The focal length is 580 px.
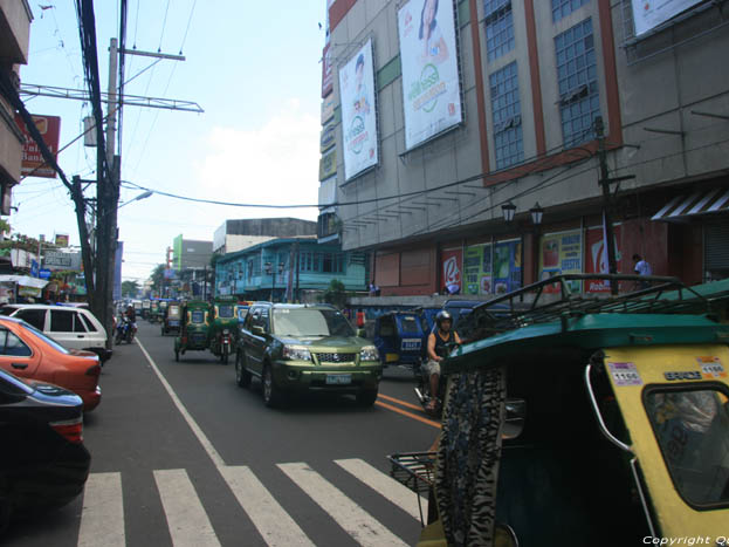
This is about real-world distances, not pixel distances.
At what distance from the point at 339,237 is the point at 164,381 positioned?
99.5 ft

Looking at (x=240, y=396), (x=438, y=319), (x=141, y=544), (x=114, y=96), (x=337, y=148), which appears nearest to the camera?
(x=141, y=544)

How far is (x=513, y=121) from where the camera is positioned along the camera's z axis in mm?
24060

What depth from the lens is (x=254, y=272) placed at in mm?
65984

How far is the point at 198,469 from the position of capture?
6396 millimetres

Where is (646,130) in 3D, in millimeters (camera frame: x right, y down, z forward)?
(8366, -4235, 17047)

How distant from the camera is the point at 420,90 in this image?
2937 centimetres

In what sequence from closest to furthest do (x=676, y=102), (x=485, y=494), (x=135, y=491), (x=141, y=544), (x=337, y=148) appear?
(x=485, y=494) → (x=141, y=544) → (x=135, y=491) → (x=676, y=102) → (x=337, y=148)

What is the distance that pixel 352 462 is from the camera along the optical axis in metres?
6.72

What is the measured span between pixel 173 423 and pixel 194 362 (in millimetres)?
11306

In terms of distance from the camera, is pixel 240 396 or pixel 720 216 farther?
pixel 720 216

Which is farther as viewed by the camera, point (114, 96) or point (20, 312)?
point (114, 96)

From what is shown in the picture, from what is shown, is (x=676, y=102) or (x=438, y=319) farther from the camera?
(x=676, y=102)

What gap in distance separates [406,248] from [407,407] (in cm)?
2590

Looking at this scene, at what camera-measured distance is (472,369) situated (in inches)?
127

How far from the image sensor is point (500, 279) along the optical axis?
90.4 ft

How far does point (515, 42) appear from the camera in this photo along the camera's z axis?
23.5 meters

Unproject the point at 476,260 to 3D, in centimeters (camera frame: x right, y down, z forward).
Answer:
(576, -66, 2960)

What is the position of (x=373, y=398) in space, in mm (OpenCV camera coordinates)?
(170, 2256, 10421)

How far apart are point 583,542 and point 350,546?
1.79m

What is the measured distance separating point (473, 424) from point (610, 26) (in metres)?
19.8

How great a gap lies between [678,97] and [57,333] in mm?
17629

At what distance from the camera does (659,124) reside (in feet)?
57.1
